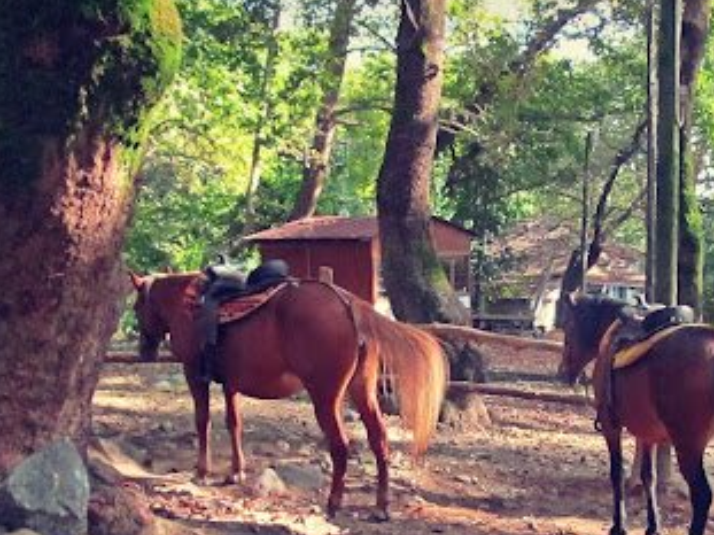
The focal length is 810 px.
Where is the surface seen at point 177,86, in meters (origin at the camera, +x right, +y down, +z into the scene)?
(-2.45, -2.52, 12.04)

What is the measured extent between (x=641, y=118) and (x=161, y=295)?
18.7 metres

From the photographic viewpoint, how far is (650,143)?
329 inches

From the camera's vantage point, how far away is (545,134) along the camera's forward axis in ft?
75.5

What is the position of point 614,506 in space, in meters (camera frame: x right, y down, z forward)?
(2.14, 1.99, 6.44)

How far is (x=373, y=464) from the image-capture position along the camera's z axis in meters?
7.74

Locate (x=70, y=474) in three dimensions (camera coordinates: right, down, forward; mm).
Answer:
(-1453, 1068, 4325)

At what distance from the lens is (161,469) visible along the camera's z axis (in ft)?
23.1

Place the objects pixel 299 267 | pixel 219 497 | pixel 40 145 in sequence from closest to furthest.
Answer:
pixel 40 145 < pixel 219 497 < pixel 299 267

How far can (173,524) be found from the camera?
482 cm

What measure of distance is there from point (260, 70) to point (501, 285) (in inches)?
522

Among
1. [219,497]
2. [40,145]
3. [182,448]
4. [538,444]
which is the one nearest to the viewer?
[40,145]

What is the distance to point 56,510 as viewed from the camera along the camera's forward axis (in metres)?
4.16

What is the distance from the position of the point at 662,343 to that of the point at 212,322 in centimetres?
347

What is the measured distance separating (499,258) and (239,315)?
2188 centimetres

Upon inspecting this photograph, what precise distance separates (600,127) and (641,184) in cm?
649

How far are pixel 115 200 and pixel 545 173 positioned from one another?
21483 mm

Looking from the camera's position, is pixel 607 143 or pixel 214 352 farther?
pixel 607 143

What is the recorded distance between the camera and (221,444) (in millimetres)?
7807

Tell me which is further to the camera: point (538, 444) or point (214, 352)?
point (538, 444)

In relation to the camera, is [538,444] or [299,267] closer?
[538,444]

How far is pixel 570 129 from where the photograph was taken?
2308 cm

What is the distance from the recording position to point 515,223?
1163 inches
